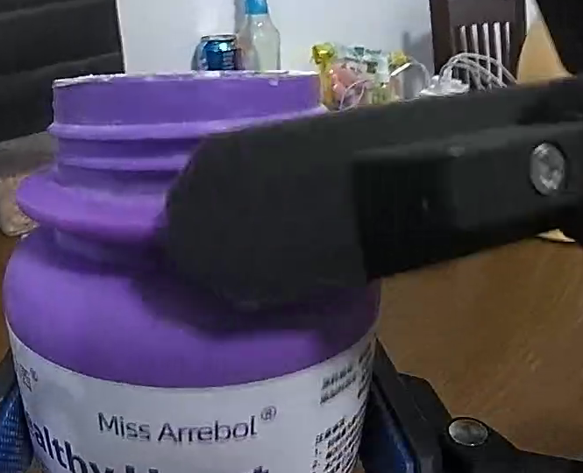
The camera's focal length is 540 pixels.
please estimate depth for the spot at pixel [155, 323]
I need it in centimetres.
6.8 cm
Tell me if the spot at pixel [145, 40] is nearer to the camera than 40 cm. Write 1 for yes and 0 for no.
0
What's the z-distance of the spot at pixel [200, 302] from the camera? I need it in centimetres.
6.8 cm
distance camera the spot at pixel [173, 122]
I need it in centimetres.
6.8 cm
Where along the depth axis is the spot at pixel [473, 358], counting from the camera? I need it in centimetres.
40.6 cm
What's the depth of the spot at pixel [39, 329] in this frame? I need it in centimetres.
7.6 cm
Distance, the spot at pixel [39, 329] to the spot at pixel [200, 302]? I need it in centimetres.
2.9 cm
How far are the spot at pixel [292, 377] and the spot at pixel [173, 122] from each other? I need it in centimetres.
4.1 cm
